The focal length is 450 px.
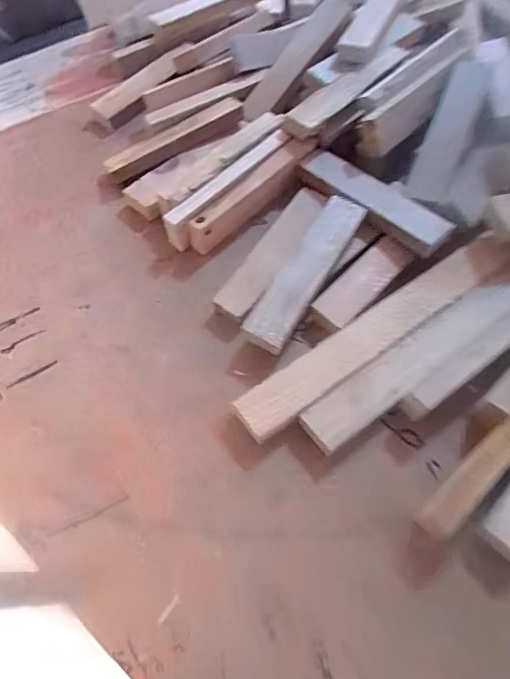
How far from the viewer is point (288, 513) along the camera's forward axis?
0.325 m

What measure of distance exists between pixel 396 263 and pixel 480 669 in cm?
29.7

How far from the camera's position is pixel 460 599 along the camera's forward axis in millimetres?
294

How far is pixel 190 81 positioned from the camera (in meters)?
0.505

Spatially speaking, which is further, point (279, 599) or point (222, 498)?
point (222, 498)

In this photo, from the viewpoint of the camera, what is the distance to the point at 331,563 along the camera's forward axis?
0.308m

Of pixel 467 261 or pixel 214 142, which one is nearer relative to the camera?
pixel 467 261

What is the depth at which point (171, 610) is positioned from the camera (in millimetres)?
299

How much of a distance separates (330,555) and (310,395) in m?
0.112

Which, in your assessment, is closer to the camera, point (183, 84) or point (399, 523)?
point (399, 523)

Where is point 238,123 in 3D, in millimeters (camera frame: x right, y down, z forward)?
(-17, -230, 479)

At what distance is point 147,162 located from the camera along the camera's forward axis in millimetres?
469

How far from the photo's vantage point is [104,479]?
343 mm

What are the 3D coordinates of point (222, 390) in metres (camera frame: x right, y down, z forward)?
(-0.027, 0.042, 0.372)

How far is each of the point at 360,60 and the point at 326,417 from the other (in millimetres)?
378

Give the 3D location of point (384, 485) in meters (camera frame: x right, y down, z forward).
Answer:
(0.096, 0.108, 0.334)

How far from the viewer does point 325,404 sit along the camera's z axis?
0.341 m

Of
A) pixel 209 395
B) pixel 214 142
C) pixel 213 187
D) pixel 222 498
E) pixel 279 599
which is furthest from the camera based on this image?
pixel 214 142

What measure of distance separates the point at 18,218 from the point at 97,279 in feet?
0.409

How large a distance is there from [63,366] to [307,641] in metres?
0.280

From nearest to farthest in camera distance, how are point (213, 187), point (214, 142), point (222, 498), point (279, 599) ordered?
point (279, 599), point (222, 498), point (213, 187), point (214, 142)

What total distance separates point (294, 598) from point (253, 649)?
40mm

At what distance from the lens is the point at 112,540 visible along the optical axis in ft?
1.057
